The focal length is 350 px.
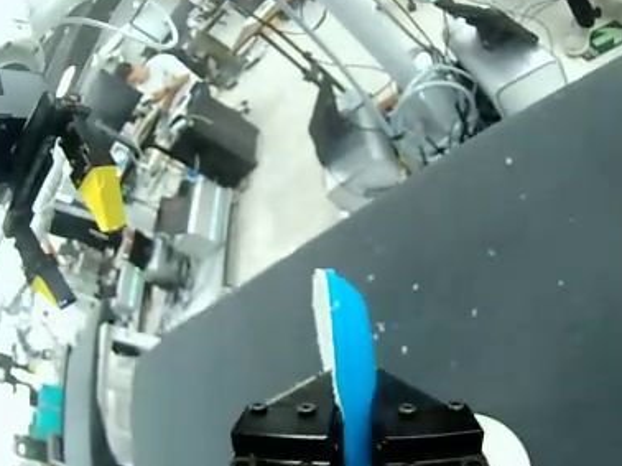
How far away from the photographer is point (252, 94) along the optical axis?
9.584 feet

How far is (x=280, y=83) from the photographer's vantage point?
101.42 inches

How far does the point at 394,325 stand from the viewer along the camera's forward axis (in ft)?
0.701

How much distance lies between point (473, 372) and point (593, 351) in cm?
6.8

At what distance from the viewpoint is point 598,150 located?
0.150 meters

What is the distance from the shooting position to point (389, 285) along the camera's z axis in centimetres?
22.9

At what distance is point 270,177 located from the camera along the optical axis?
6.601ft

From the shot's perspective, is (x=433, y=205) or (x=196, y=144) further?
(x=196, y=144)

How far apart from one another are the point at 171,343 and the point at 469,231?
433 millimetres

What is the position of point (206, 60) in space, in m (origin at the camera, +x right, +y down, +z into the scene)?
(-1.260, -1.994, 3.571)

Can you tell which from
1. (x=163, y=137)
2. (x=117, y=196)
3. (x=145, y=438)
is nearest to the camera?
(x=117, y=196)

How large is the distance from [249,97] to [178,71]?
0.752 meters

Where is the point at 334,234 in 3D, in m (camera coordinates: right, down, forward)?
(0.020, 0.001, 0.290)

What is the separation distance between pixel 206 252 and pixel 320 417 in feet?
6.513

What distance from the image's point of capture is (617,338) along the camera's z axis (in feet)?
0.368

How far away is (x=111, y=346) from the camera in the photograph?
41.42 inches

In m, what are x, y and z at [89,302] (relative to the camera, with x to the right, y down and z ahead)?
(-2.743, 0.788, 3.587)

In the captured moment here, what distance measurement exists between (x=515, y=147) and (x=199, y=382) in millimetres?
390

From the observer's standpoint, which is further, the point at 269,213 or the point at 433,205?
the point at 269,213

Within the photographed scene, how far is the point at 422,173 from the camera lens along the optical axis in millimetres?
246

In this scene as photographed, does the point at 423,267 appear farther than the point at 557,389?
Yes

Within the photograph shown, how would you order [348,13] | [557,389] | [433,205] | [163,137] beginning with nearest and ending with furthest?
1. [557,389]
2. [433,205]
3. [348,13]
4. [163,137]

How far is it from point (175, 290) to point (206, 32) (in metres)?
2.935
